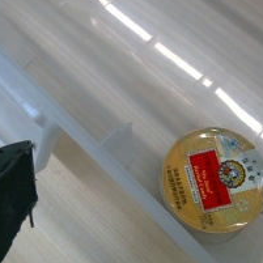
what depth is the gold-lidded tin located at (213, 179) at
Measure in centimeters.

18.5

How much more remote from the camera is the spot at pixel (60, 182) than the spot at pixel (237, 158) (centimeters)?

2.9

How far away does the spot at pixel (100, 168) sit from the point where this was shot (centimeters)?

21.8

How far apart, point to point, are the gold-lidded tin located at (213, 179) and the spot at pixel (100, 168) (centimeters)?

8.5

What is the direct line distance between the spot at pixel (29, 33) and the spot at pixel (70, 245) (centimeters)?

18.0

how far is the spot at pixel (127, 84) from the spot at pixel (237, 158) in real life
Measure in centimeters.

10.3

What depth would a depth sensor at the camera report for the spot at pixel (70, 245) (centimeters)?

20.5

